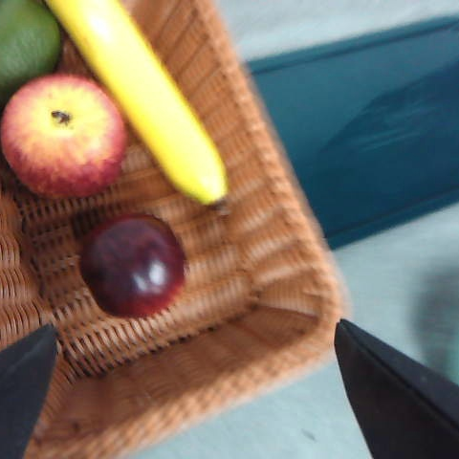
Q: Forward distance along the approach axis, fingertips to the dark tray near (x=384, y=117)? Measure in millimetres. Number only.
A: 272
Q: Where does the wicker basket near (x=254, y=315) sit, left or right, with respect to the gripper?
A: right
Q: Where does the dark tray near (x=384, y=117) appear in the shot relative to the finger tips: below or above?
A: Above
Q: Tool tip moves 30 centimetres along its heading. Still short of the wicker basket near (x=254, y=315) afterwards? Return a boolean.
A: False
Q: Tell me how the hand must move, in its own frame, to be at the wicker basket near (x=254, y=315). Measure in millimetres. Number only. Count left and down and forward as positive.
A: [-36, 80, 141]
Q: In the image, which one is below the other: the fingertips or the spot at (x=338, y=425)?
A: The spot at (x=338, y=425)
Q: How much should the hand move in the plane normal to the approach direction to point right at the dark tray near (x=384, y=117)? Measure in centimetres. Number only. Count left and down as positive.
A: [-15.6, -3.2]
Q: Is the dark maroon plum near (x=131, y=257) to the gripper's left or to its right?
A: left
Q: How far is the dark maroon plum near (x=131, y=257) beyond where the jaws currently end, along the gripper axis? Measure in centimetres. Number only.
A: 10.4
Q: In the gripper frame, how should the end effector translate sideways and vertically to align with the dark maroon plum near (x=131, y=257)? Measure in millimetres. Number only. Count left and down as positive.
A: [36, 23]
